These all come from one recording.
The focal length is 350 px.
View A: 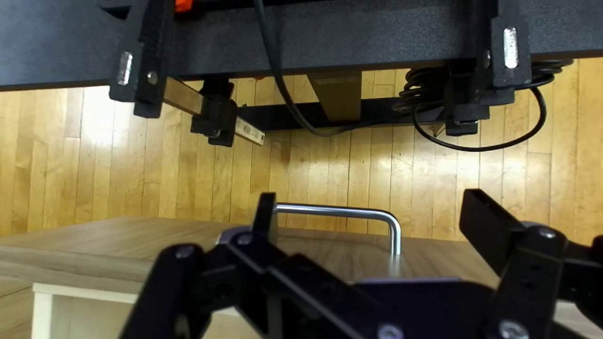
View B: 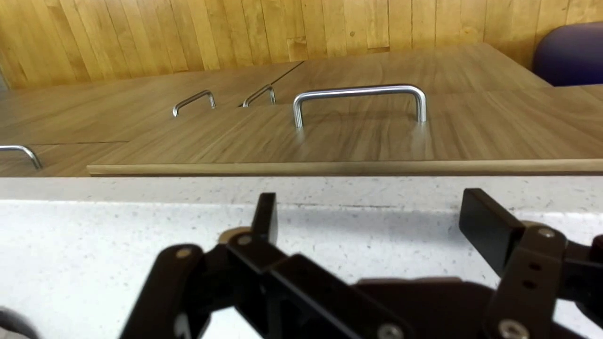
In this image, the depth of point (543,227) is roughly 120 millimeters.
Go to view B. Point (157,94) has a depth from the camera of 734 millimeters.
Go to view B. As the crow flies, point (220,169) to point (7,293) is 232 millimeters.
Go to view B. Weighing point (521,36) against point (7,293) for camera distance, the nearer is point (7,293).
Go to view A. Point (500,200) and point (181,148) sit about 917 millimeters from each other.
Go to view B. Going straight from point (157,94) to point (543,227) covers 752 millimeters.
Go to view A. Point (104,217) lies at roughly 1074 millimeters from the camera.
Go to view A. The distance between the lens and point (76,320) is 261 millimeters.
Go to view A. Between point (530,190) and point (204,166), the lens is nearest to point (530,190).
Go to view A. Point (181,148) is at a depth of 1062 millimeters.
